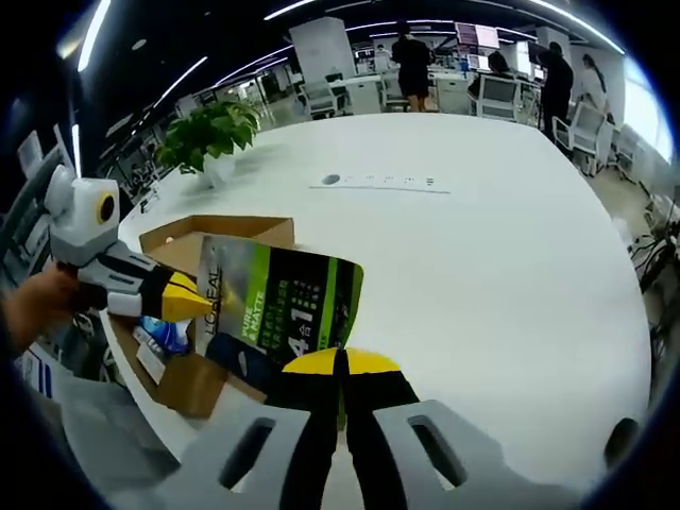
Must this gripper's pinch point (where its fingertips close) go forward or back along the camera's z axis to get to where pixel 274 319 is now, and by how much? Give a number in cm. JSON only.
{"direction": "forward", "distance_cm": 2.0}

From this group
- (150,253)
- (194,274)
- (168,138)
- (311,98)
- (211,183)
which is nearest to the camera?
(194,274)

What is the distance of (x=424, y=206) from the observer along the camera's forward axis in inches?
13.87

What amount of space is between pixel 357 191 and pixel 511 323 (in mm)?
346

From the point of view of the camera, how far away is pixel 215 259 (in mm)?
170

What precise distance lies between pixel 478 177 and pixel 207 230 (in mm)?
584

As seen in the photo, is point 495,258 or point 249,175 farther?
point 249,175

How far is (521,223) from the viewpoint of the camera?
0.276 metres

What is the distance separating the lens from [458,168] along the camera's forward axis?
1.357ft

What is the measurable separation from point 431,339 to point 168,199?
114.6 centimetres

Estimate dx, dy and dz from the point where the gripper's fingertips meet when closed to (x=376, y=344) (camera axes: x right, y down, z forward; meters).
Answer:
(0.027, 0.044, 0.094)

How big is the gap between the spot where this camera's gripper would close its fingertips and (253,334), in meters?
0.083

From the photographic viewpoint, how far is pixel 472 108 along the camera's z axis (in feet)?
5.877

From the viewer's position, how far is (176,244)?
363 mm

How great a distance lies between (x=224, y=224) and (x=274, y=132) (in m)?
0.830

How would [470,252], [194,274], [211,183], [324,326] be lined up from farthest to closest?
[211,183] > [470,252] > [194,274] > [324,326]

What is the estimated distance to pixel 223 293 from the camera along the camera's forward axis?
16.4 cm

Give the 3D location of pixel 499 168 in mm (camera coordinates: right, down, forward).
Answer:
(360, -188, 388)

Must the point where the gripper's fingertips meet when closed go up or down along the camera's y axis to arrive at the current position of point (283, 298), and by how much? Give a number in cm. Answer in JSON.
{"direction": "up", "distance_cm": 2.3}

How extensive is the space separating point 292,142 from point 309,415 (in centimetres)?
86.0

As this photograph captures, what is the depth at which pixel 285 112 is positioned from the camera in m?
4.287

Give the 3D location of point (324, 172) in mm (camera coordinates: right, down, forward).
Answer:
(-39, -189, 516)

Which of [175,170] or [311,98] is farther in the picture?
[311,98]

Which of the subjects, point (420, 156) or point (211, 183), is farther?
point (211, 183)

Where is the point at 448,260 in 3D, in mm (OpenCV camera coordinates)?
(142, 13, 270)

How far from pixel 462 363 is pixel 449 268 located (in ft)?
0.407

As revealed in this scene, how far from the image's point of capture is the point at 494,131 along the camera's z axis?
541 mm
